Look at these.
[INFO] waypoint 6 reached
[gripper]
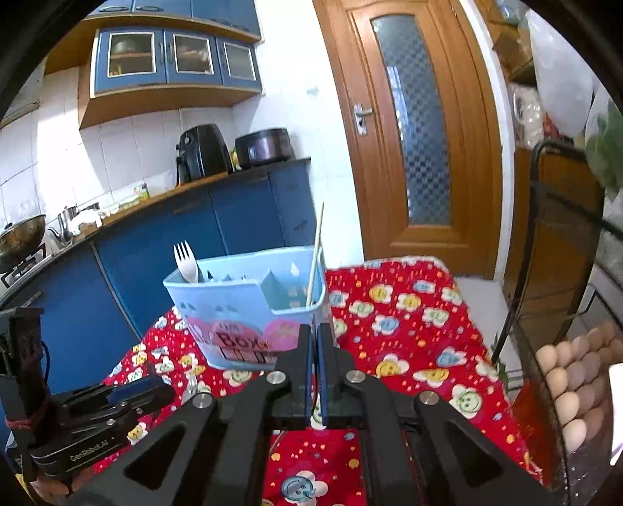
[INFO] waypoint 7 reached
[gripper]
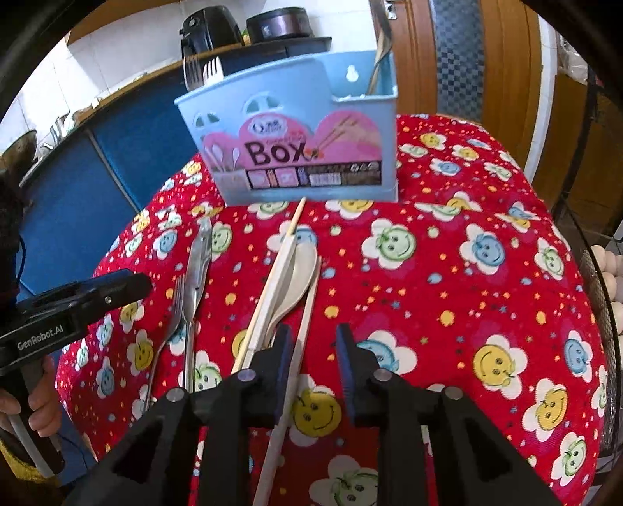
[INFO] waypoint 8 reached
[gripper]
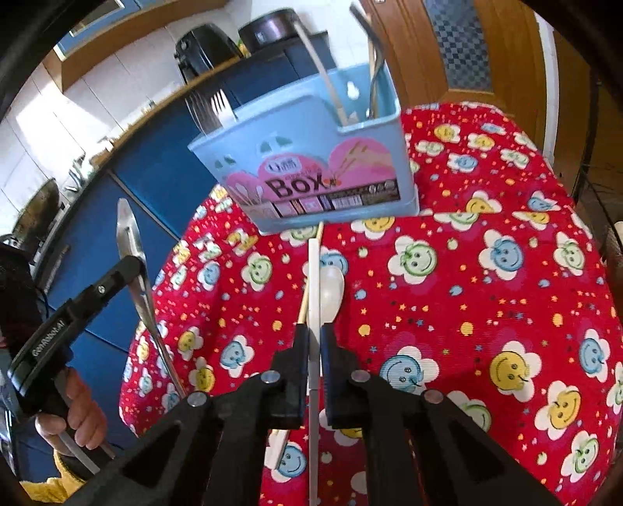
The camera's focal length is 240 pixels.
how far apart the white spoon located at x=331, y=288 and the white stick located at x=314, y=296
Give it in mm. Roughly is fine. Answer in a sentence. It comes to 54 millimeters.
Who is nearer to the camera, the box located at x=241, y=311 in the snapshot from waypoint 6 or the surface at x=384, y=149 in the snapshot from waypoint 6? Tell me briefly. the box located at x=241, y=311 in the snapshot from waypoint 6
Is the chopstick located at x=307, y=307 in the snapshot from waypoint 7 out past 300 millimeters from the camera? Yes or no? no
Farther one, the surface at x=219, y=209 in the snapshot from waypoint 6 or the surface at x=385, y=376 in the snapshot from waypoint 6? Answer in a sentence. That's the surface at x=219, y=209 in the snapshot from waypoint 6.
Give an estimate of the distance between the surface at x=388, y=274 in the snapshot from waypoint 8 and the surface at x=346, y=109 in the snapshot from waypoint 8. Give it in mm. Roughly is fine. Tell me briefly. Roughly 154 millimeters.
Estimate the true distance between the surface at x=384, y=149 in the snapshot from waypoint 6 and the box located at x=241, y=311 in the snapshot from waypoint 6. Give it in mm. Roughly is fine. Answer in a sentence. It's about 1236 millimeters.
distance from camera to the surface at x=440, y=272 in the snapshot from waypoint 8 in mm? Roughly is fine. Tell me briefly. 160 millimeters or so.
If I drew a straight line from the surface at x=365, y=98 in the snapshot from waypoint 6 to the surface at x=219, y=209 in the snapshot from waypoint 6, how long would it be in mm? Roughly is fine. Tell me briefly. 965 millimeters
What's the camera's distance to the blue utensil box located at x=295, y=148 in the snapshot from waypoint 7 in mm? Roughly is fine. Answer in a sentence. The blue utensil box located at x=295, y=148 in the snapshot from waypoint 7 sits about 172 millimeters away.
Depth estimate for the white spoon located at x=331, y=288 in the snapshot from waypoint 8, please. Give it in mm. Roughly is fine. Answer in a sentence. That's 186 millimeters.
